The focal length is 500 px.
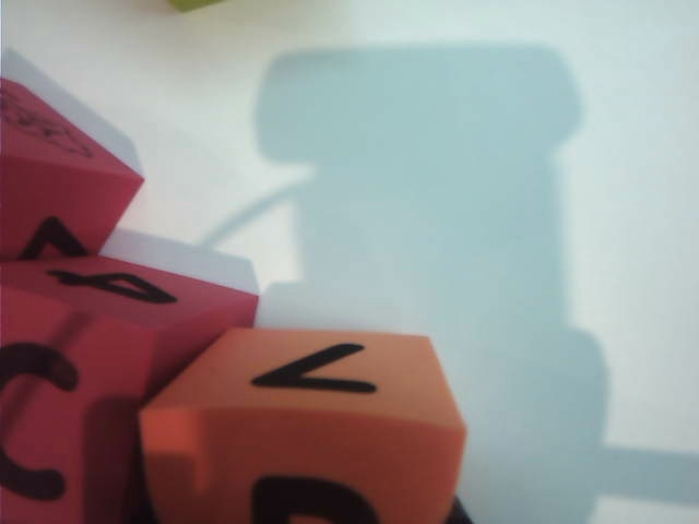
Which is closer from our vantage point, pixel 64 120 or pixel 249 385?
pixel 249 385

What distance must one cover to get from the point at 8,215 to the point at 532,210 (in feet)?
0.409

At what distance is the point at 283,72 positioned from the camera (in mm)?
137

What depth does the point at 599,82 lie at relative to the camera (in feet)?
0.402

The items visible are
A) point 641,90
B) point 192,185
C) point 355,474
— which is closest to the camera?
point 355,474

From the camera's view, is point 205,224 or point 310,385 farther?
point 205,224

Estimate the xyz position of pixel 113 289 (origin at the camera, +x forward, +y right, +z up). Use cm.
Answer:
(11.2, -5.5, -0.7)

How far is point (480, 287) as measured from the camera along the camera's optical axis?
13.1 cm

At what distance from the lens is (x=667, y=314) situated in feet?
0.403

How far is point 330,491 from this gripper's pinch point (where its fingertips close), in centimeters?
2.2

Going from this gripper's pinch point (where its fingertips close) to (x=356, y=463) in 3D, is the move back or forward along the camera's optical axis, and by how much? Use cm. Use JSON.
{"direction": "back", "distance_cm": 2.2}

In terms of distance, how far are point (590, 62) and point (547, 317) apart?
0.210 ft

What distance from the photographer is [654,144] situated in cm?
12.1

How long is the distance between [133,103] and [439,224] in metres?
0.095

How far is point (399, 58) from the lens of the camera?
13.1cm

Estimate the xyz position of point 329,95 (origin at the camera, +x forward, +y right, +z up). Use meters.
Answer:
(0.135, -0.007, 0.045)

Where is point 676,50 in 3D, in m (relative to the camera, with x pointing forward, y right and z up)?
(0.119, 0.077, 0.050)

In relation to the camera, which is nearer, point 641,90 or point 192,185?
point 641,90

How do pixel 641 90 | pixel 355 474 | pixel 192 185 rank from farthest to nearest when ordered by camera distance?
1. pixel 192 185
2. pixel 641 90
3. pixel 355 474

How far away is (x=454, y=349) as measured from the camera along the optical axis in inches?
5.23

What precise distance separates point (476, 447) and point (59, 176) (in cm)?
12.5

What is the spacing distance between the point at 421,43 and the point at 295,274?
7.0 cm

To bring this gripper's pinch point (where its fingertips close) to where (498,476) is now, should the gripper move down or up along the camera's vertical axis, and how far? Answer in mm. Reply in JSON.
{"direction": "down", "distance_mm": 20}

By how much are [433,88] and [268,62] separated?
0.151 ft

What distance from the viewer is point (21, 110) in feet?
0.433

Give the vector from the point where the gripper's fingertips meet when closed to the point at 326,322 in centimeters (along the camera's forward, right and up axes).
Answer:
(4.3, 0.1, 2.0)

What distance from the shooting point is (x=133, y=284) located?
12.2 cm
